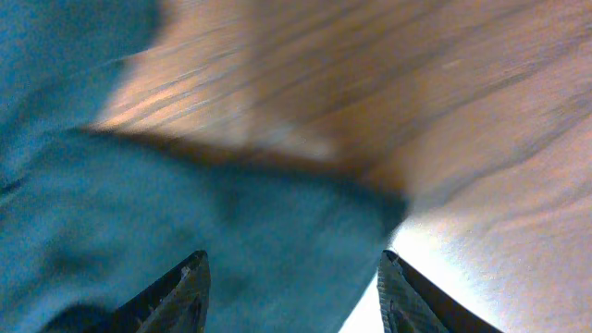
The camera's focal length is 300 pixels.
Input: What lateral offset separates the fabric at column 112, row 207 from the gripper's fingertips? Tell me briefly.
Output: Maybe 8.0cm left.
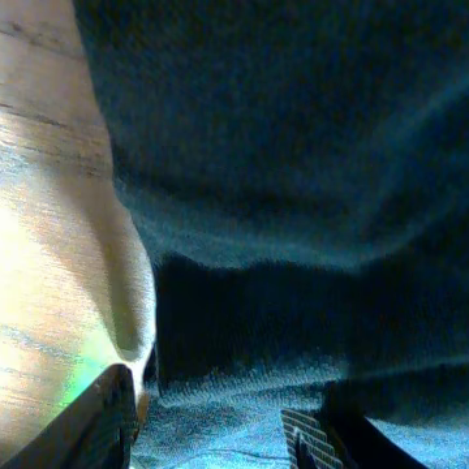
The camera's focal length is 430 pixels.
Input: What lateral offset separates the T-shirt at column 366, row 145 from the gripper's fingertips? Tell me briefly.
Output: Maybe 2.0cm right.
